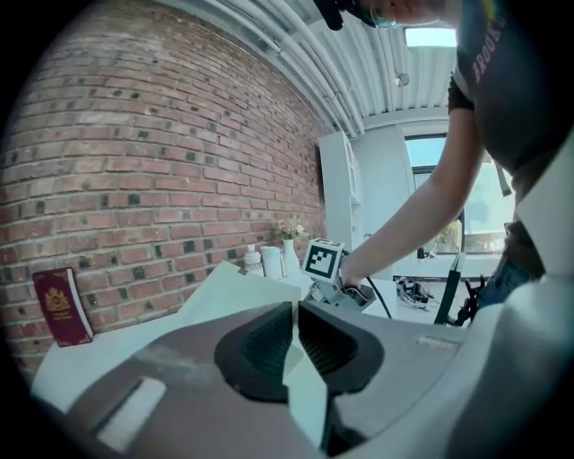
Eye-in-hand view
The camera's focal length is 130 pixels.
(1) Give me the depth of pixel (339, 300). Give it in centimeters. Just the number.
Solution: 22.8
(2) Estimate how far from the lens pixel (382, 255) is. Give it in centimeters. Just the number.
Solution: 21.1
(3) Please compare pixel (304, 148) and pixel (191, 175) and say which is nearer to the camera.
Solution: pixel (191, 175)
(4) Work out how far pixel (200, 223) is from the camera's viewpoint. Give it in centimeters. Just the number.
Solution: 46.1
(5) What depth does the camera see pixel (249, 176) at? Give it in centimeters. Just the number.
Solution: 64.2
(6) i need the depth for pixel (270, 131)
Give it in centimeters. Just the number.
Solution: 74.6
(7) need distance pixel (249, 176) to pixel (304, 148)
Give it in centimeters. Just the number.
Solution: 71.3
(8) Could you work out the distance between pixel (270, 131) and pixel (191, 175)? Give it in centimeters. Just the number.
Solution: 59.4
